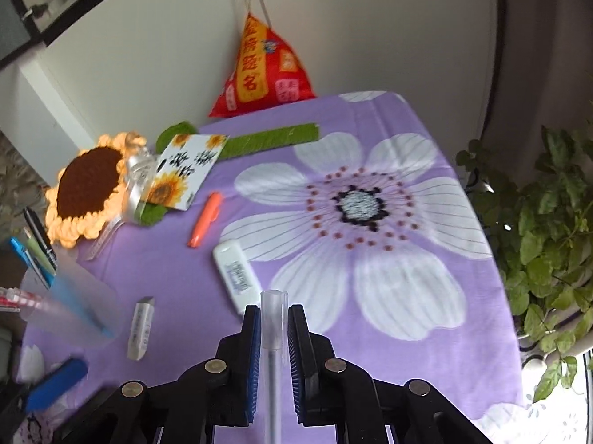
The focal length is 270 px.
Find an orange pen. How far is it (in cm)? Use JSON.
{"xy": [209, 212], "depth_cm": 27.5}
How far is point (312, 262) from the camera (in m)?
0.224
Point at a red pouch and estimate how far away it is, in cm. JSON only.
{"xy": [269, 76], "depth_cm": 38.0}
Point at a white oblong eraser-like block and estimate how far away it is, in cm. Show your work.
Pixel: (234, 268)
Edges: (224, 282), (252, 269)
Apparent size = √((252 - 224)² + (282 - 269)²) = 31 px
True size ≈ 2.5 cm
Distance from the camera = focal length × true size / apparent size = 270 × 2.5 / 31 = 21.8 cm
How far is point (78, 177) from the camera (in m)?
0.295
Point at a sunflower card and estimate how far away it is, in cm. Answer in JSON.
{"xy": [185, 164], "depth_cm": 30.5}
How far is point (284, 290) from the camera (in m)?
0.217
